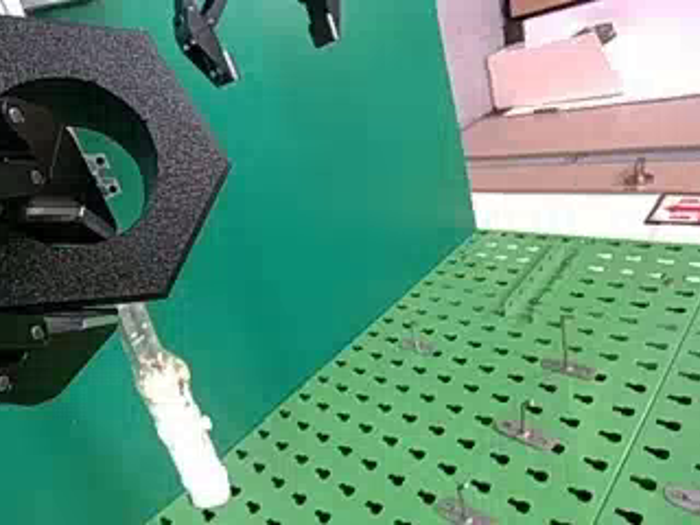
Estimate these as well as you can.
As far as I can tell, the surface at (82, 399) is 60.1 cm from the camera.
The depth of the surface at (381, 64) is 95.9 cm.
In the comparison between the surface at (327, 418) and the surface at (508, 95), the closer to the camera is the surface at (327, 418).
The surface at (412, 388) lies at a distance from the surface at (327, 418) of about 15.1 cm.
